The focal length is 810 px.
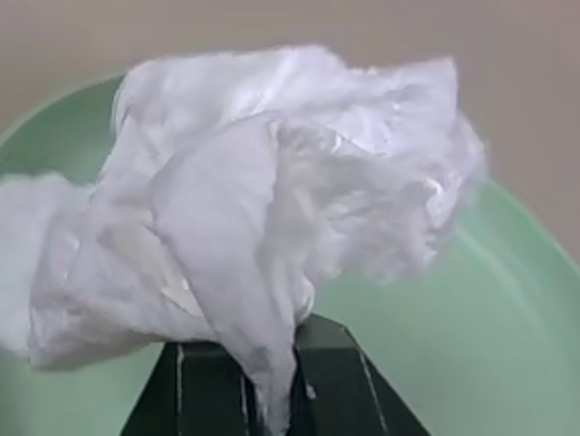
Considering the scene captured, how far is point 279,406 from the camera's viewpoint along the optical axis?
0.261 ft

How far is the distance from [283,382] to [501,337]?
0.202 meters

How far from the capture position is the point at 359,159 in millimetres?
96

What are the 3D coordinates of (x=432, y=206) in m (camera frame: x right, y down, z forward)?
(0.017, -0.001, 0.100)

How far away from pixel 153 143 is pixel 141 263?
0.060 ft

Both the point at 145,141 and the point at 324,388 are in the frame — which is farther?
the point at 145,141

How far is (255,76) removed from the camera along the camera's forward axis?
10.5 cm

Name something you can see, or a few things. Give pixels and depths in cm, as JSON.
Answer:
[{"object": "crumpled tissue", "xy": [220, 200], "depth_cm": 8.5}]

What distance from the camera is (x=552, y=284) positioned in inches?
11.36

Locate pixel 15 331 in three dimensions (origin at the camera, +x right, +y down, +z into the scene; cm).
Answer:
(-3.8, 1.6, 10.7)

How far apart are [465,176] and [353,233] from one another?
15 mm

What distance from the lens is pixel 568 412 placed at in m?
0.259

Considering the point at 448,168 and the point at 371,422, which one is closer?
the point at 371,422

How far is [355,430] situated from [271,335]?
14 millimetres

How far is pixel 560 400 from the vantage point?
0.261 m

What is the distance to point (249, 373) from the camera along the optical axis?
0.080 m

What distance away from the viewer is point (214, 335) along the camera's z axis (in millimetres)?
82
